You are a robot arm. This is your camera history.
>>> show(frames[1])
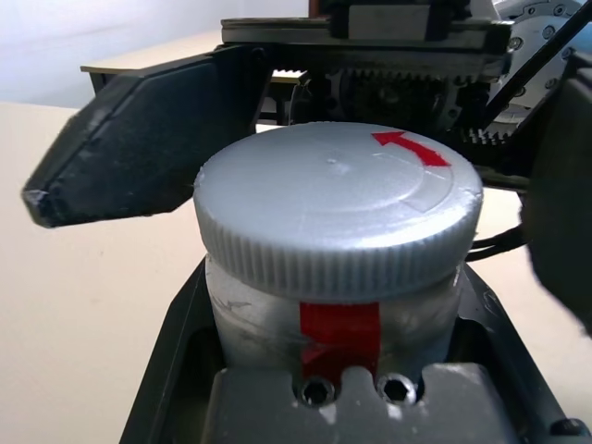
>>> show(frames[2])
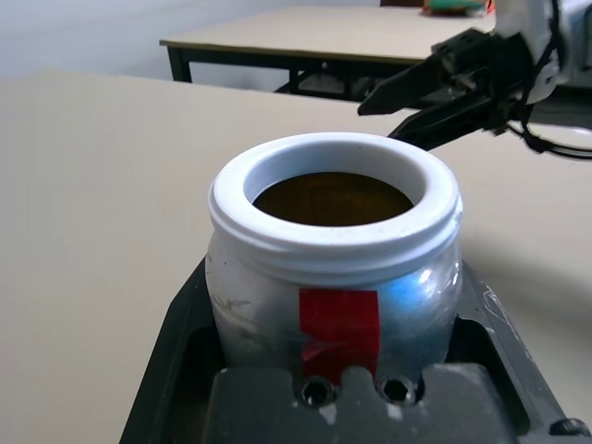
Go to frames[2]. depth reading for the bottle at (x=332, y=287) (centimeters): 6.9
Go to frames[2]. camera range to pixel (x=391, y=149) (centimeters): 9.4
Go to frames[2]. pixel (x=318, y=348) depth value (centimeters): 6.7
